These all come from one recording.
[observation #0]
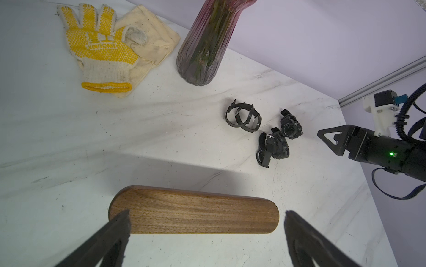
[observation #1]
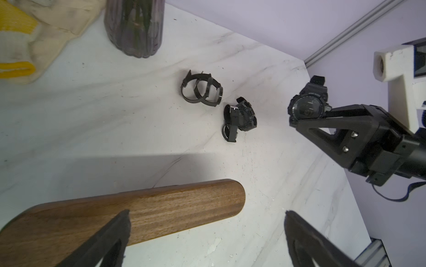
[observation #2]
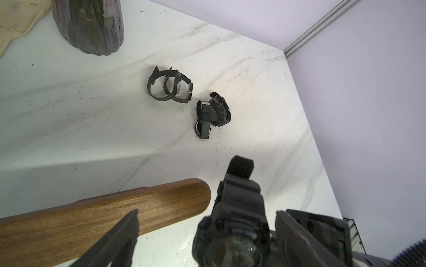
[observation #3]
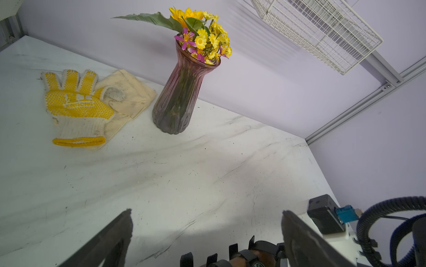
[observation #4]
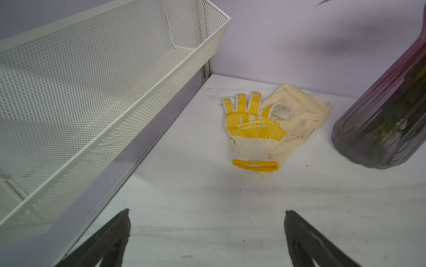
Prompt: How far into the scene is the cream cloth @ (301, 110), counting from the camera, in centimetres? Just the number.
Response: 35.6

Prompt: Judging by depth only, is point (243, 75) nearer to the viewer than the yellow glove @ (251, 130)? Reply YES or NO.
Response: NO

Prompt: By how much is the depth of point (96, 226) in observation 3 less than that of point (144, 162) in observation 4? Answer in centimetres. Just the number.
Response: 7.0

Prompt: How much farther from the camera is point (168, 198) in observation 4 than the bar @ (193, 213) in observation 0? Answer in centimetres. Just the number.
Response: 6.0

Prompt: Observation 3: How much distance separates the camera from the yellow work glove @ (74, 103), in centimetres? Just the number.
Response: 31.2

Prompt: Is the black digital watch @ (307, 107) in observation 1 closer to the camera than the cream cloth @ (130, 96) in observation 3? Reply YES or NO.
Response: YES

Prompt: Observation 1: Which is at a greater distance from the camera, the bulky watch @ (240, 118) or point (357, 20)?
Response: point (357, 20)

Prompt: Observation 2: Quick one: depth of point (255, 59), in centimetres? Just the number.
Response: 58.6

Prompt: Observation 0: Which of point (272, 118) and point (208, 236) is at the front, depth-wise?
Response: point (208, 236)

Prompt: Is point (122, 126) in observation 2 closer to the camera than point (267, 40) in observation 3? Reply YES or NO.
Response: YES

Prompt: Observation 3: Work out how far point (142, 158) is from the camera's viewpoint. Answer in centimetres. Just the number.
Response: 34.9

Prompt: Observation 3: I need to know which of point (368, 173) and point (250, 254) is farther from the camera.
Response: point (368, 173)

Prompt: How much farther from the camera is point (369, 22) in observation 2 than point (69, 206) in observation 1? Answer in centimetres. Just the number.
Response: 40.2

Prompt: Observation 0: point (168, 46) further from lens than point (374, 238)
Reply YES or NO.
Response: NO

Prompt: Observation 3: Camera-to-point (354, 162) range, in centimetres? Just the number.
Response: 68.8

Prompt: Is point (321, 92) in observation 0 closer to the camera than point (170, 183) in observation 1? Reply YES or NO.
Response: NO

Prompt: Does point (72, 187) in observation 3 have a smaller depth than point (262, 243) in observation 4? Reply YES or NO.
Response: NO

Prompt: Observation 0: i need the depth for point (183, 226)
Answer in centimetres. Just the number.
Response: 19.9

